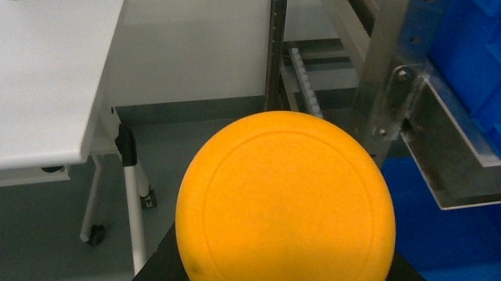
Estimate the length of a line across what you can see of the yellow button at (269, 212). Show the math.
Actual size ≈ 4.0 cm
Endpoints: (176, 212), (393, 212)
Size in pixels = 393 − 176 = 217 px
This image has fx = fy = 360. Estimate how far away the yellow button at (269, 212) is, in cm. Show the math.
Distance from the camera = focal length × actual size / size in pixels = 360 × 4.0 / 217 = 6.6 cm
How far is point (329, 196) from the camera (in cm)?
6.4
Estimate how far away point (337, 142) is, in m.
0.070
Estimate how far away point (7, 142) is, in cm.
47.1
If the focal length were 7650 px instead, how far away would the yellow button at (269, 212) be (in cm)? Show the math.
Distance from the camera = focal length × actual size / size in pixels = 7650 × 4.0 / 217 = 141.0 cm
